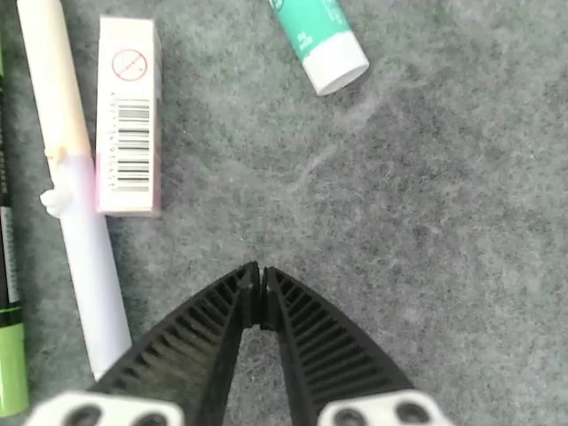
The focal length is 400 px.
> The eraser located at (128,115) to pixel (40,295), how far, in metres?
roughly 0.070 m
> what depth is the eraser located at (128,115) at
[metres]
0.138 m, roughly.
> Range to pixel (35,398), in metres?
Around 0.138 m.
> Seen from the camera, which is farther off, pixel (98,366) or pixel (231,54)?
Pixel (231,54) sits farther back.
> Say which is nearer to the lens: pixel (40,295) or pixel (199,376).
Pixel (199,376), it seems.
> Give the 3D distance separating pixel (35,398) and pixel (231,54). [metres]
Somewhere around 0.142 m.
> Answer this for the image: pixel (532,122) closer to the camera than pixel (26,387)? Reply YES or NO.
NO
